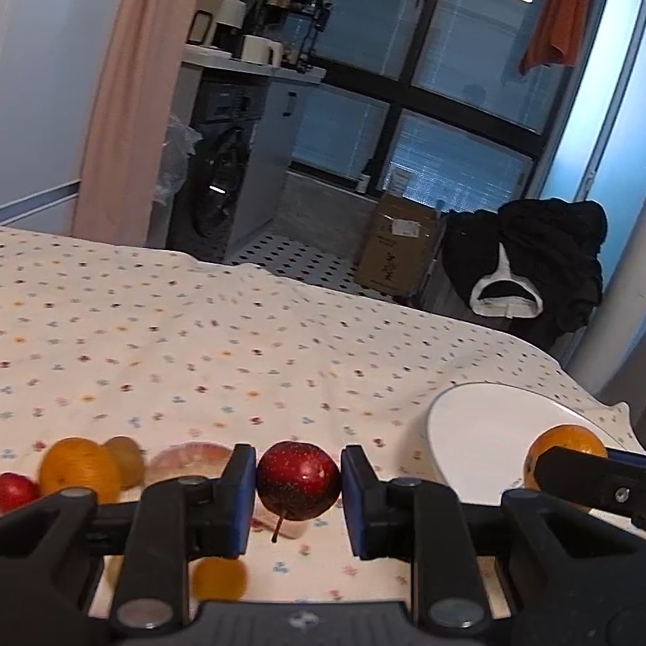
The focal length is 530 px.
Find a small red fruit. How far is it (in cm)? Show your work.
Position in the image: (296, 478)
Edge pixels: (298, 441), (298, 520)
Size in pixels = 520 − 441 = 79 px
Actual size ≈ 2.2 cm
Depth = focal length × actual size ÷ size in pixels = 530 × 2.2 ÷ 79 = 14.8 cm
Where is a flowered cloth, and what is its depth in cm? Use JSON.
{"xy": [11, 342], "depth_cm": 33.4}
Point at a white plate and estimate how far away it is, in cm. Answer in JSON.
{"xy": [483, 429], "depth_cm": 38.0}
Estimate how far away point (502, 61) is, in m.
2.370
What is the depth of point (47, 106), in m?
0.894
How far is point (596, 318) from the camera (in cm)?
125.2
